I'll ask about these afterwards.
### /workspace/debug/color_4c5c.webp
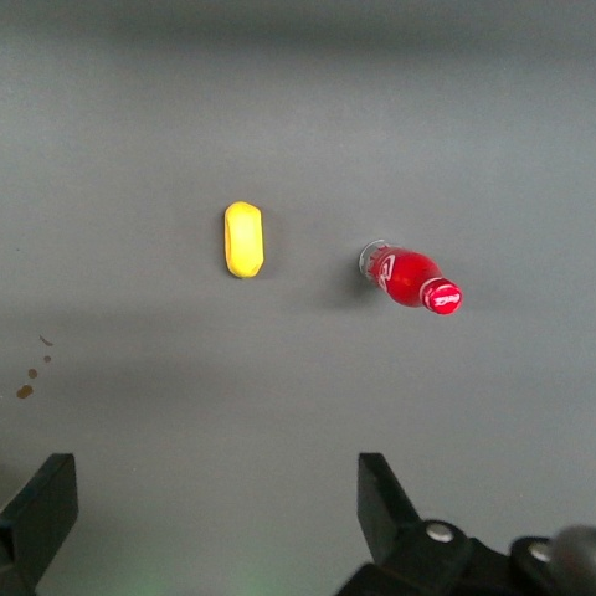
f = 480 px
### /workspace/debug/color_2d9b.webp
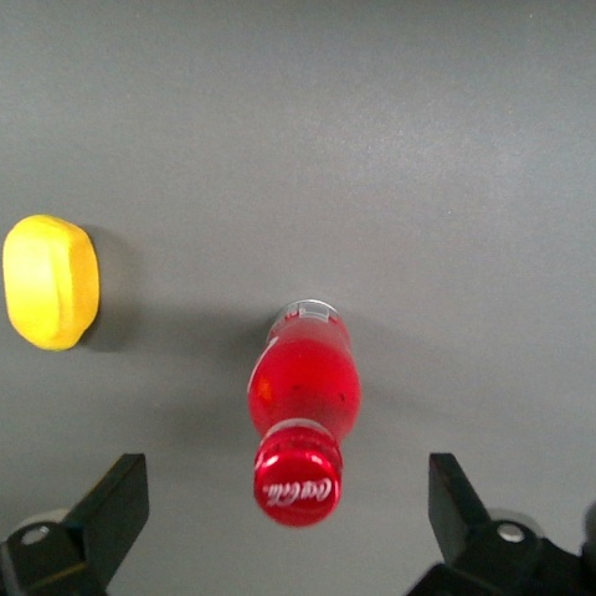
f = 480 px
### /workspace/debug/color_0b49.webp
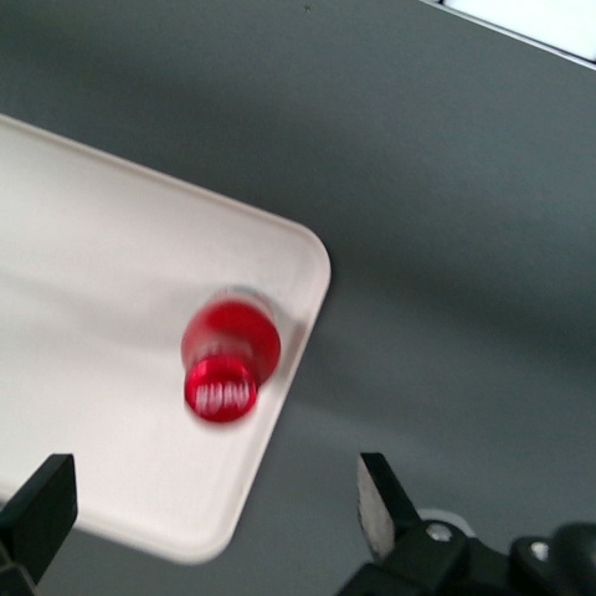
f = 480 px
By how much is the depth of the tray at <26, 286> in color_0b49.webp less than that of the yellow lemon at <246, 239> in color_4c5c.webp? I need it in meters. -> 0.155 m
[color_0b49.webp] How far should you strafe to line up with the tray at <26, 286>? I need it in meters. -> Left 0.148 m
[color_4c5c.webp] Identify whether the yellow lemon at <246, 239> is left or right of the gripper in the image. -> Right
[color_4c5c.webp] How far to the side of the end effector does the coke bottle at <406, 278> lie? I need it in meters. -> Right 0.155 m
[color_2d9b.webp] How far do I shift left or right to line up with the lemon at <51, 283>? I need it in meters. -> Left 0.138 m
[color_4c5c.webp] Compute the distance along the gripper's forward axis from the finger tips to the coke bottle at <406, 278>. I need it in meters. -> Around 0.279 m
